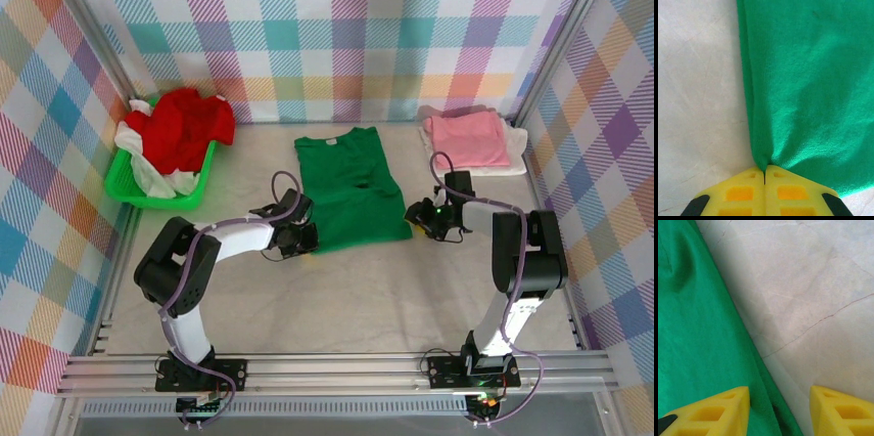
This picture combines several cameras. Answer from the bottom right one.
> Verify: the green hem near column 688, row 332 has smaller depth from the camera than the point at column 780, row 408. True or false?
false
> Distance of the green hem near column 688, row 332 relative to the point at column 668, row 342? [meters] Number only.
0.041
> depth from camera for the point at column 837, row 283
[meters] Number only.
0.069
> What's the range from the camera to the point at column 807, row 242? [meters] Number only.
0.073
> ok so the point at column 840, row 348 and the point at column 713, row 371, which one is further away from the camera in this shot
point at column 713, row 371
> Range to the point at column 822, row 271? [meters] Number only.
0.072
